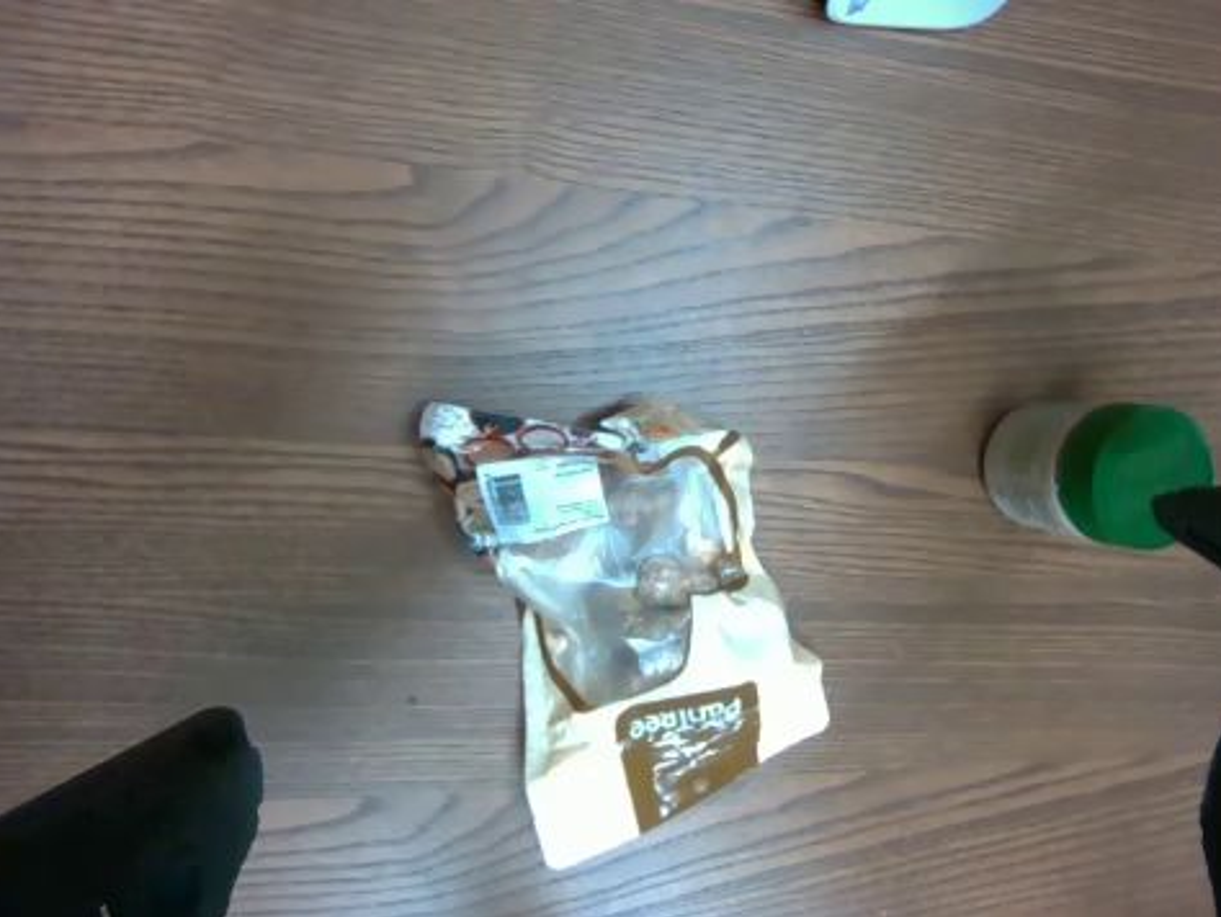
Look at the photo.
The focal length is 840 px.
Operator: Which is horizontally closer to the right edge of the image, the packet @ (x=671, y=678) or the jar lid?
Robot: the jar lid
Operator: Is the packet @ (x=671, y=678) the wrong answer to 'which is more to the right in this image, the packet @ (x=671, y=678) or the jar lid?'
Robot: yes
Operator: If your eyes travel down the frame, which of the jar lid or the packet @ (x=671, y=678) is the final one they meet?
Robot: the packet
